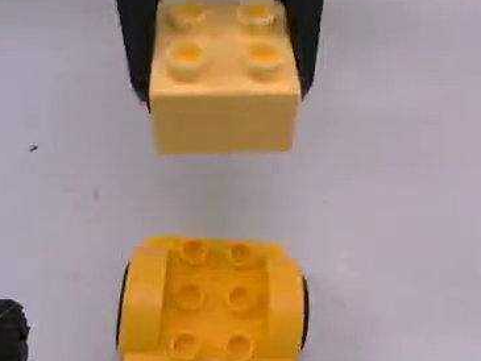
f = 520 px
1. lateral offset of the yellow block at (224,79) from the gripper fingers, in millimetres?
left by 11 mm
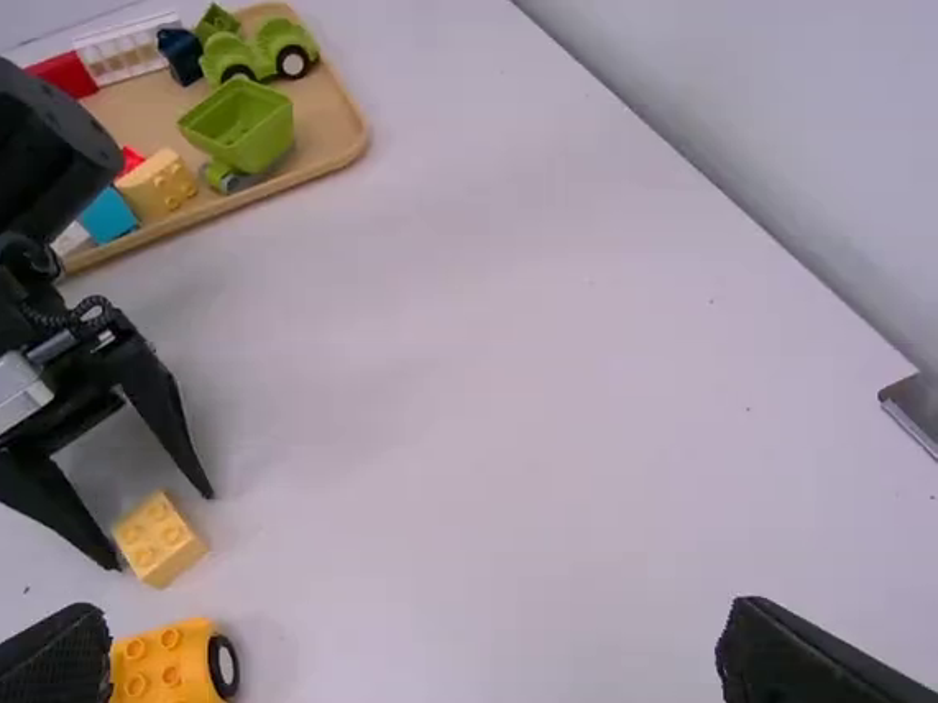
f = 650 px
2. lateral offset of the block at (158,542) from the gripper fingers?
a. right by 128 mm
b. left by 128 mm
b
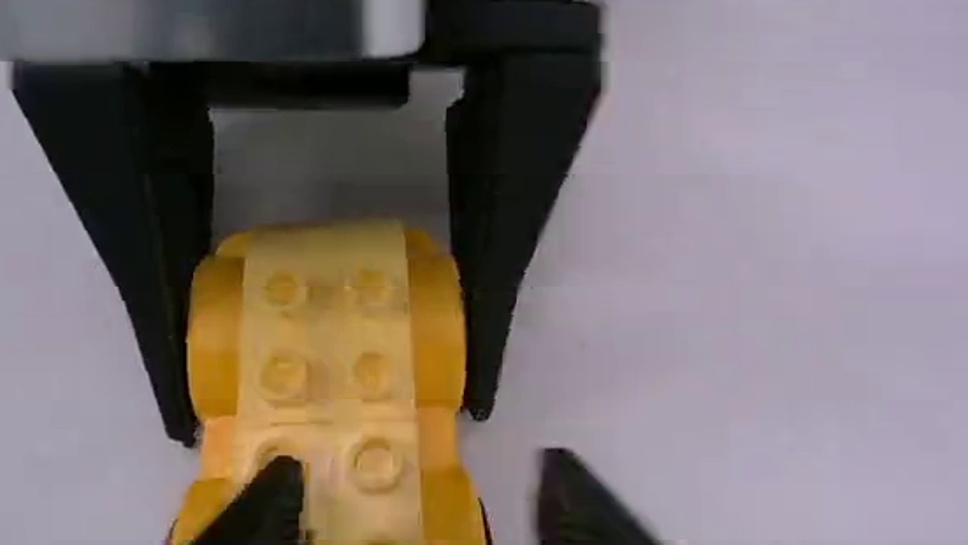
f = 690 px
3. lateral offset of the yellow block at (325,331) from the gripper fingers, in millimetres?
left by 18 mm
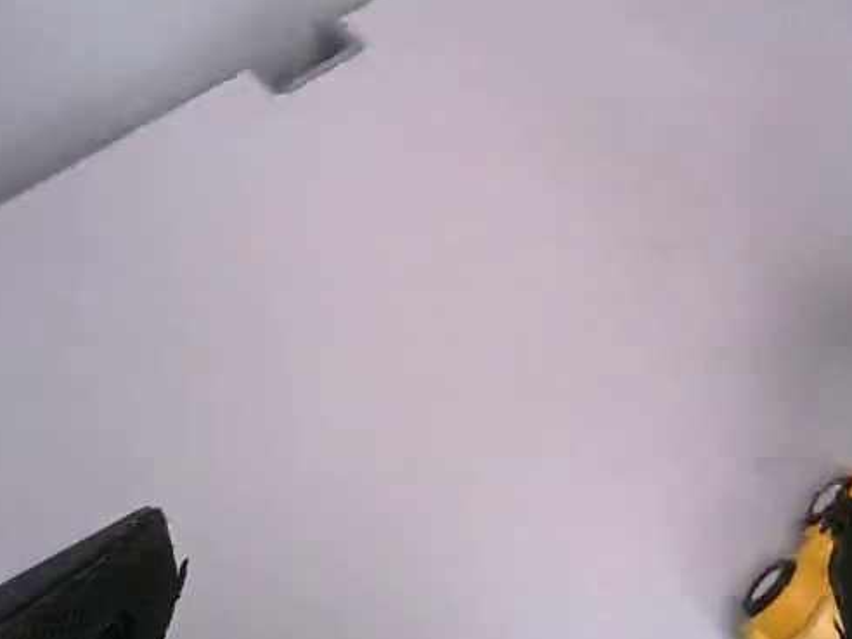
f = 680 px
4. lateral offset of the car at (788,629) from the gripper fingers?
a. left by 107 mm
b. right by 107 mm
b
